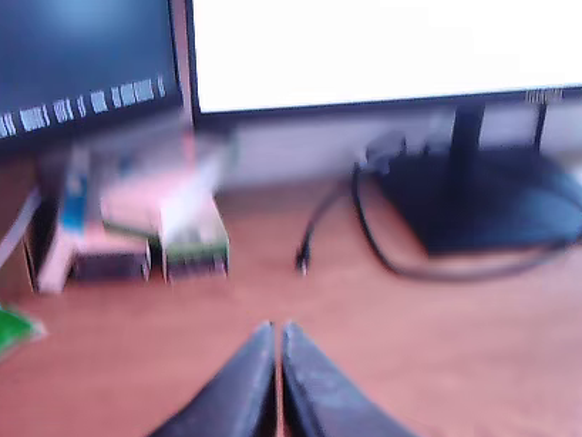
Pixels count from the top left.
<question>The spot at (571,342) is how far from the camera? Give it in centimeters. Answer in a sentence.</question>
<answer>The camera is separated from the spot at (571,342) by 43.8cm.</answer>
<question>Give me the range from the camera to the spot at (323,9). Give it in centimeters. Answer in a sentence.</question>
<answer>In this image, the depth of the spot at (323,9) is roughly 44.7cm.</answer>
<question>Give me the depth of the spot at (480,4). Give it in centimeters. Answer in a sentence.</question>
<answer>Relative to the camera, the spot at (480,4) sits at a depth of 46.9cm.</answer>
<question>What's the depth of the spot at (326,318) in this frame? Give it in centimeters. Answer in a sentence.</question>
<answer>In camera coordinates, the spot at (326,318) has a depth of 45.1cm.</answer>
